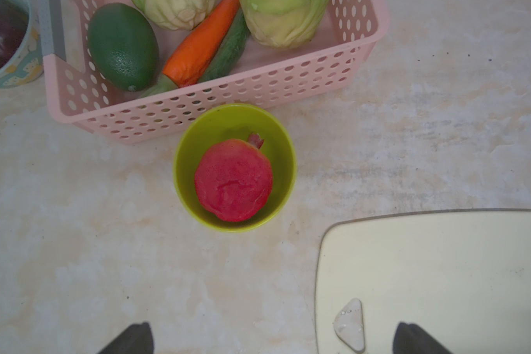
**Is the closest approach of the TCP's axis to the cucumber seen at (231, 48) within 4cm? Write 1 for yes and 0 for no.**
0

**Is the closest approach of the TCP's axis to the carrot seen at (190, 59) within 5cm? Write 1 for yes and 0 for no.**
0

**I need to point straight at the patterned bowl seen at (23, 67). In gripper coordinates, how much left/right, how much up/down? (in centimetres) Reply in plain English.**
The alignment correction needed for the patterned bowl seen at (23, 67) in gripper coordinates is 25.5cm left and 6.2cm up.

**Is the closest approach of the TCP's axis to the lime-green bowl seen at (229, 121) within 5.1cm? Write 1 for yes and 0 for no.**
1

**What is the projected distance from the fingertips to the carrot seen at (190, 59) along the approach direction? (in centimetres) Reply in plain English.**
Only counting the approach direction, the carrot seen at (190, 59) is forward of the fingertip plane by 23.4cm.

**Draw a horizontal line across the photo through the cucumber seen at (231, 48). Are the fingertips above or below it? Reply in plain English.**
In the photo, the fingertips are below the cucumber seen at (231, 48).

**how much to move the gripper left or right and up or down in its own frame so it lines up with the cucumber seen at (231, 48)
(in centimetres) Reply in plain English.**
To center the cucumber seen at (231, 48) on the tool axis, the gripper moves 3.4cm left and 7.9cm up.

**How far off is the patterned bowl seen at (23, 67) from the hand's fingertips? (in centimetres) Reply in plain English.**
Straight-line range from the fingertips to the patterned bowl seen at (23, 67): 35.3cm.

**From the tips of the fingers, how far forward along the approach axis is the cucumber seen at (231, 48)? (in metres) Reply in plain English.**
In the pointing direction, the distance still to close between the jaws and the cucumber seen at (231, 48) is 0.250m.

